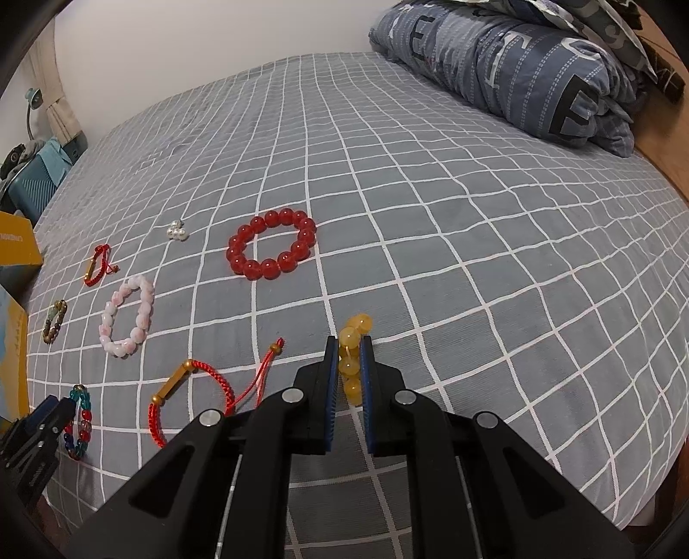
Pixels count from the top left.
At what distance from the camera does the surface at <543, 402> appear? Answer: Approximately 11.7 cm
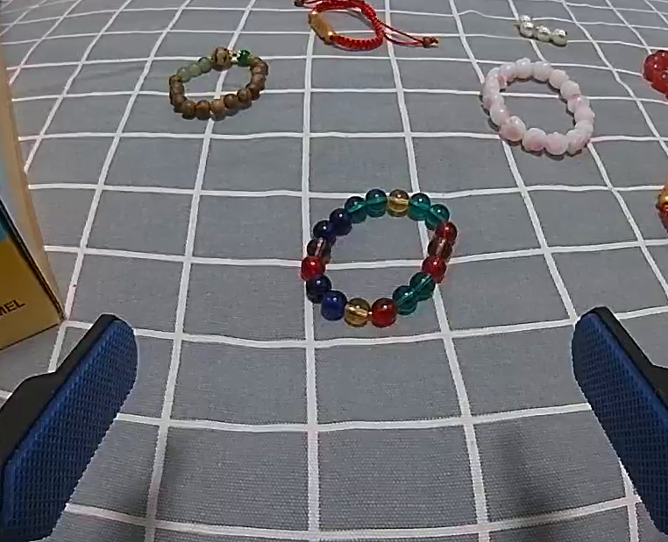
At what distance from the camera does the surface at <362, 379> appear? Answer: Approximately 18.5 cm
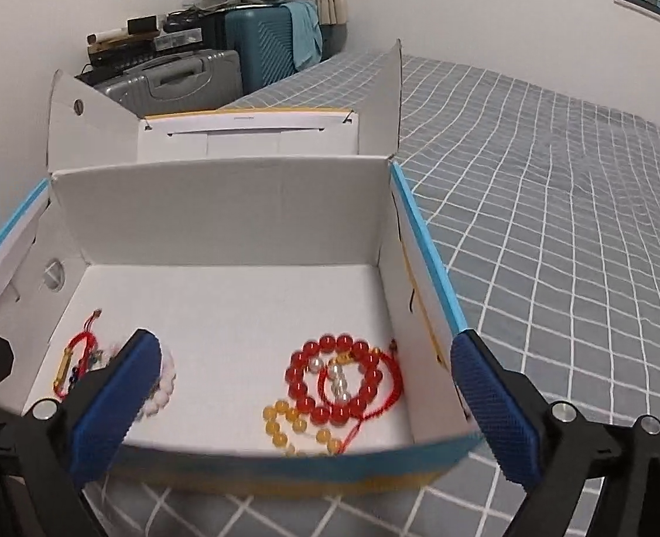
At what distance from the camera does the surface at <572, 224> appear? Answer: Approximately 46.3 cm
